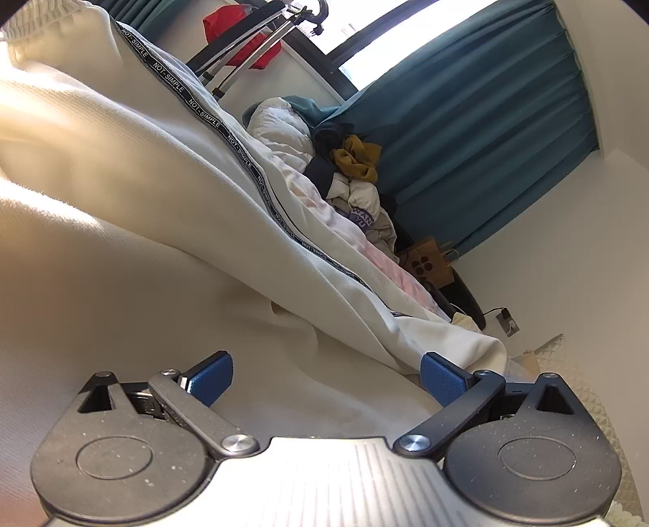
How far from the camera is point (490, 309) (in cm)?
173.1

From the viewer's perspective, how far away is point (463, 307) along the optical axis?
5.664 feet

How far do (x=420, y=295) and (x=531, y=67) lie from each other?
1.74 m

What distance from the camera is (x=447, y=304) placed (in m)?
1.24

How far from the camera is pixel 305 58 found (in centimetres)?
119.6

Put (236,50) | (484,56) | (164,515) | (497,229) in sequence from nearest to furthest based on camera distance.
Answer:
1. (164,515)
2. (236,50)
3. (484,56)
4. (497,229)

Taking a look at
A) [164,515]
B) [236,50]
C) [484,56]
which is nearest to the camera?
[164,515]

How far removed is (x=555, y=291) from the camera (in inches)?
56.91

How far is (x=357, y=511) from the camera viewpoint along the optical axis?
0.04 metres

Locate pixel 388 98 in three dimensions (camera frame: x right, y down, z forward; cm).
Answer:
(29.3, -88.5, 124.4)

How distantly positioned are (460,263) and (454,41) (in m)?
1.52

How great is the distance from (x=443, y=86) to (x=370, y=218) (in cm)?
89.3

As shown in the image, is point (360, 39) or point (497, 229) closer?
point (360, 39)

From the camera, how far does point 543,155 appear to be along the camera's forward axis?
5.222 feet

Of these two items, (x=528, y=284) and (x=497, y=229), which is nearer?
(x=528, y=284)

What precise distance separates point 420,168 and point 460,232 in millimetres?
604

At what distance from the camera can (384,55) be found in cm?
128.7

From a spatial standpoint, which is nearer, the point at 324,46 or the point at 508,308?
the point at 324,46

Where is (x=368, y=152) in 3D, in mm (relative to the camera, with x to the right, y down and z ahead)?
(184, -581, 1258)

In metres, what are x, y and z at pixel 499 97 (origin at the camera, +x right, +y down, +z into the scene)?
(0.997, -1.077, 1.311)

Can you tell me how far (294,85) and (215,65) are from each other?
1.331 ft

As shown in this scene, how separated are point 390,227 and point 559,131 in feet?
5.16

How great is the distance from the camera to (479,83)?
4.091 ft
